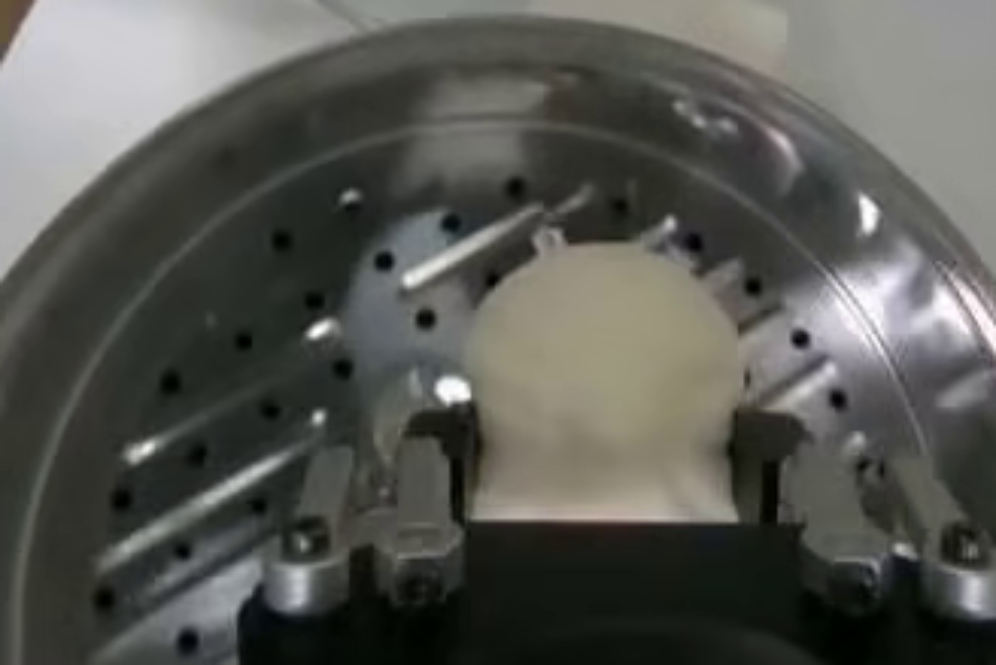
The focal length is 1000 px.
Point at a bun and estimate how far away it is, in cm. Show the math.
Position in the image: (599, 375)
Edge pixels: (469, 375), (745, 375)
Apparent size = 745 - 469 = 276 px
Physical size ~ 6.5 cm
Distance from the camera = focal length * physical size / apparent size = 1000 * 6.5 / 276 = 23.6 cm
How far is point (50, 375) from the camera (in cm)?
27.3
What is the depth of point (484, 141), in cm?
32.5
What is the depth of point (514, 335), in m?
0.234
